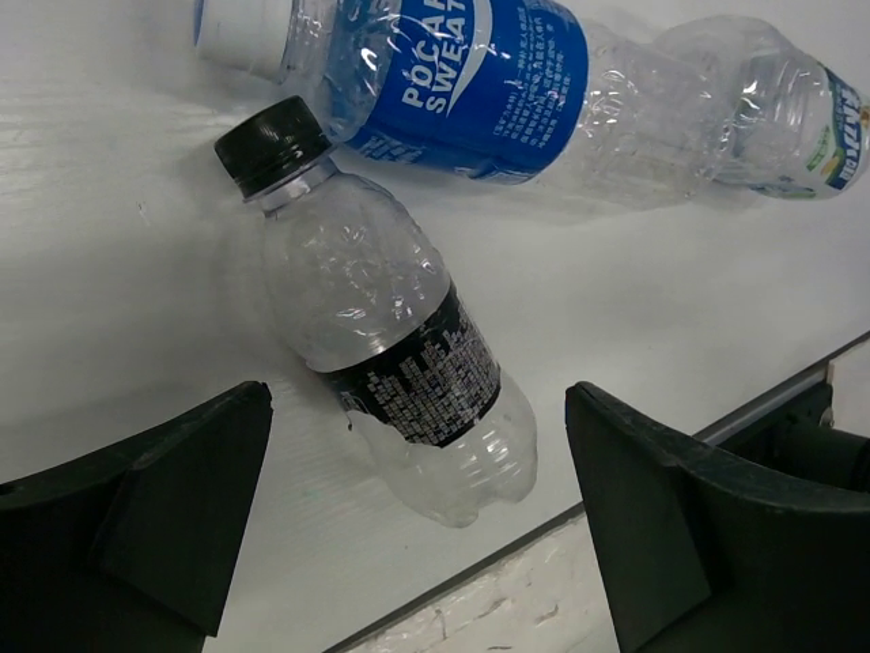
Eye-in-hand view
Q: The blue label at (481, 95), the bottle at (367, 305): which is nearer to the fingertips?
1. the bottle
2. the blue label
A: 1.
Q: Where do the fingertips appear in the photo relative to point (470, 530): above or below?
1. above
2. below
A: 1.
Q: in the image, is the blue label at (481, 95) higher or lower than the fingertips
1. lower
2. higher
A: 2.
